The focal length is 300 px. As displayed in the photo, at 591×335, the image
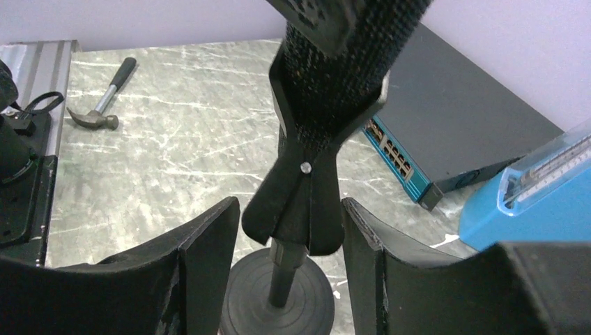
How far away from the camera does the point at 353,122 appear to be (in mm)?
98

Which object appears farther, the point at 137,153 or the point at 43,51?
the point at 43,51

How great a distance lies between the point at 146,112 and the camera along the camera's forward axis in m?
0.44

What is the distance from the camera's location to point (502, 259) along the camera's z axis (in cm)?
3.5

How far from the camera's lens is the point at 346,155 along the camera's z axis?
43.2cm

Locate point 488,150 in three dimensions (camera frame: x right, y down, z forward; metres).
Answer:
(0.258, -0.022, 0.412)

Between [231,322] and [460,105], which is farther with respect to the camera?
[460,105]

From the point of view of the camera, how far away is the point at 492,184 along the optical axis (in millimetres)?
363

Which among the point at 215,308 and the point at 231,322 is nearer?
the point at 215,308

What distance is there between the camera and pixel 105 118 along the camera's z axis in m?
0.40

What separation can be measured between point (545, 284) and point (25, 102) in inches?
22.36

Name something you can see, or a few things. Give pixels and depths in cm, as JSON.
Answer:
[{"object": "hammer", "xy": [123, 75], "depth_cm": 47.3}, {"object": "metronome", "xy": [536, 202], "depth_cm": 29.3}]

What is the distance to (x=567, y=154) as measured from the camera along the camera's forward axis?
11.12 inches

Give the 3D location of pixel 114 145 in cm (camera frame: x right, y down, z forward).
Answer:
(-24.2, -2.7, 39.0)

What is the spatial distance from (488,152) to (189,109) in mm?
430

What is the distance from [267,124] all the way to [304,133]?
358 millimetres

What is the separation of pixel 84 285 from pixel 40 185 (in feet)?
1.27

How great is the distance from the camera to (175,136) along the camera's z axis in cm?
41.4
